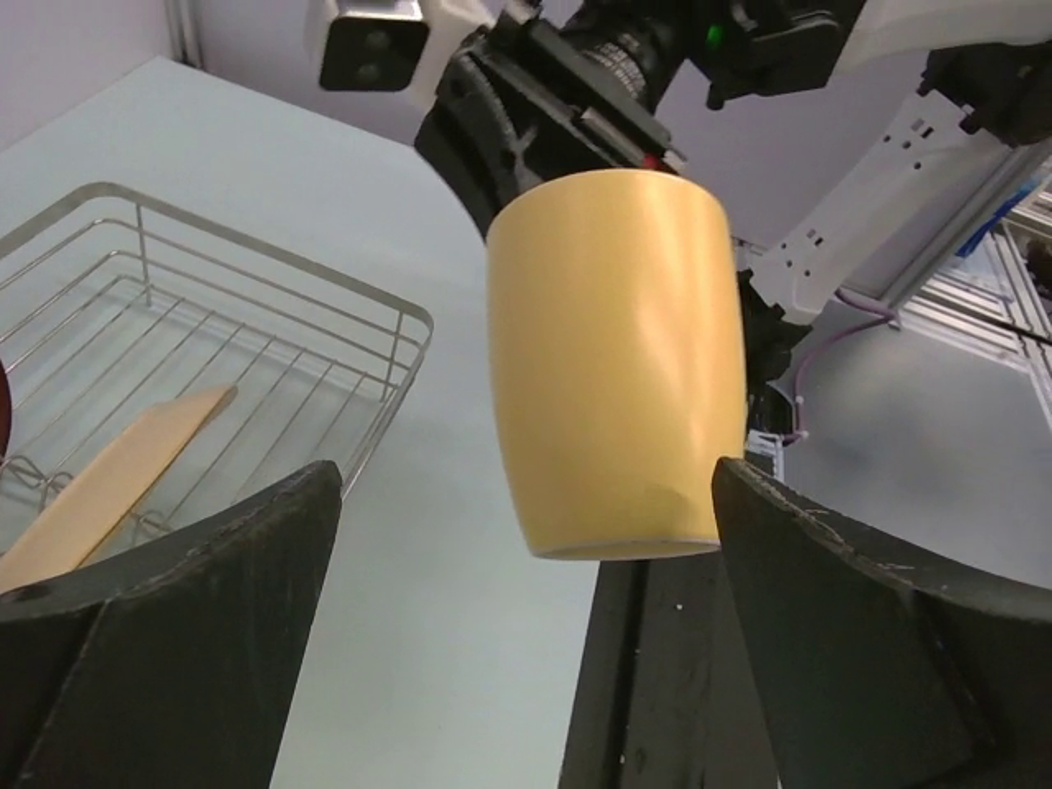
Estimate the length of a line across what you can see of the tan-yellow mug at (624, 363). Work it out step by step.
True span ≈ 7.6 cm
Edge pixels: (492, 370), (743, 358)
Span in pixels = √((743 - 492)² + (370 - 358)²) = 251 px
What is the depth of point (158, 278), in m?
0.60
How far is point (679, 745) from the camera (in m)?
0.47
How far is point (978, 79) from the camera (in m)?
0.43
